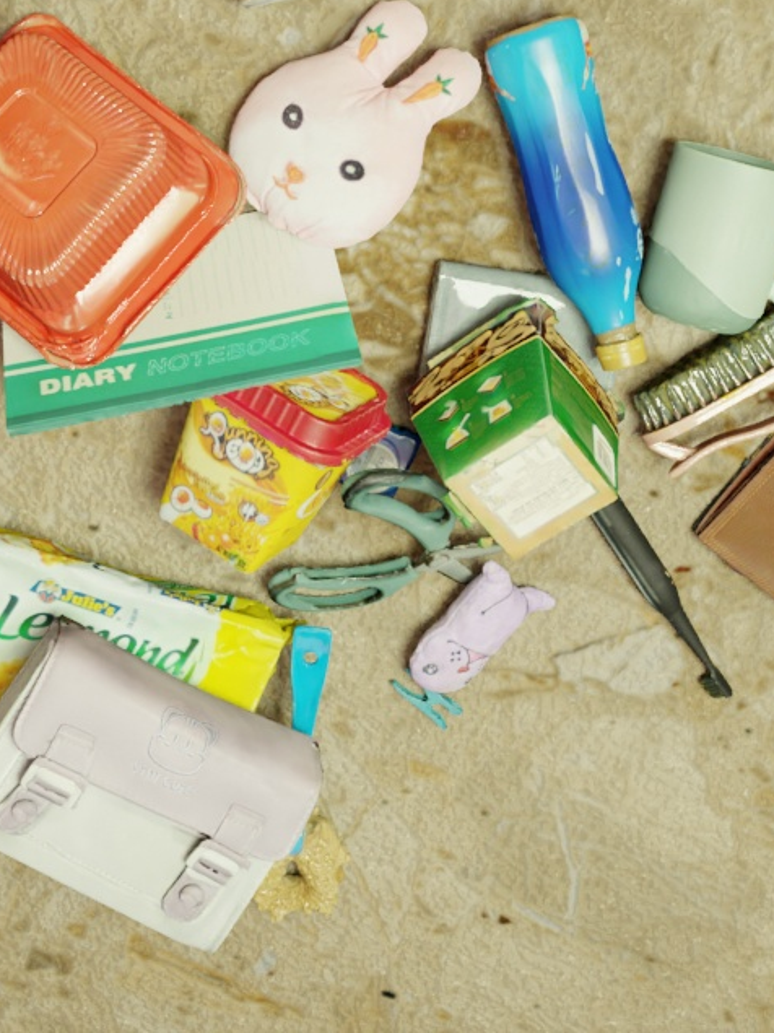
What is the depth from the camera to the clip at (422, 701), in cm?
106.2
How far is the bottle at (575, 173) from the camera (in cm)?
92.9
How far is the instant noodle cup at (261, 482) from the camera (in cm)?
94.3
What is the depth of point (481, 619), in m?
1.016
